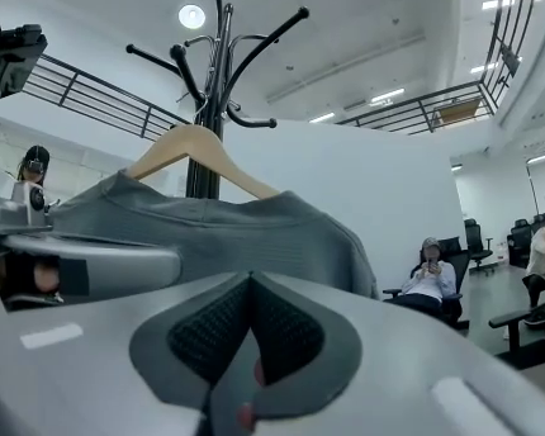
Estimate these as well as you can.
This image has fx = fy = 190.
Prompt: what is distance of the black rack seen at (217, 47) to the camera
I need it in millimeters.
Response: It's about 304 mm away.

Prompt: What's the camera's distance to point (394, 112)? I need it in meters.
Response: About 3.426 m from the camera.

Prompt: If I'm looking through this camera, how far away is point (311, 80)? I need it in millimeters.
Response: Point (311, 80) sits about 4616 mm away.

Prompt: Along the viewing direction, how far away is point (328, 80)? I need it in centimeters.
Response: It's about 458.9 cm away.

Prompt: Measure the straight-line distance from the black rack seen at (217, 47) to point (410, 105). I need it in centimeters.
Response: My estimate is 475.6 cm.

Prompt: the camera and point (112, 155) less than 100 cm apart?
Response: no

